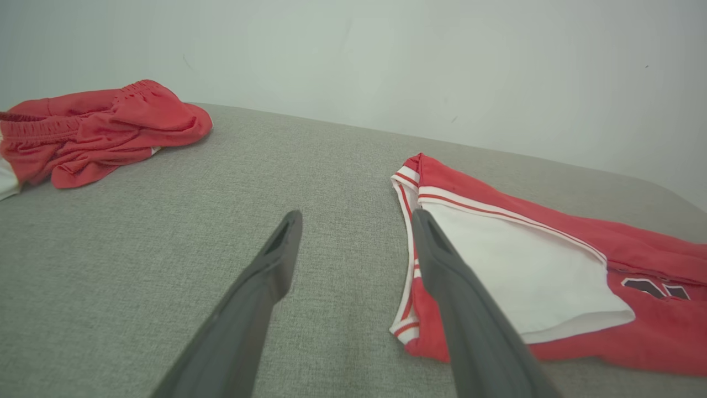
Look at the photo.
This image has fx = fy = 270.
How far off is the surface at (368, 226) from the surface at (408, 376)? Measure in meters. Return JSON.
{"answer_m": 0.116}

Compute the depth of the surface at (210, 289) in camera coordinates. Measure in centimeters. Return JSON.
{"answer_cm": 17.3}

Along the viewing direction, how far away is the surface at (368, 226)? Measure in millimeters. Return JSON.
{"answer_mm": 233}

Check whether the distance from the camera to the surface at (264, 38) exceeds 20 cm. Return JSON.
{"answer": true}

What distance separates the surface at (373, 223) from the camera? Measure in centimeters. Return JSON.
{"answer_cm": 23.8}

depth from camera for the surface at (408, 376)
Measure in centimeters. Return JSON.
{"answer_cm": 15.6}

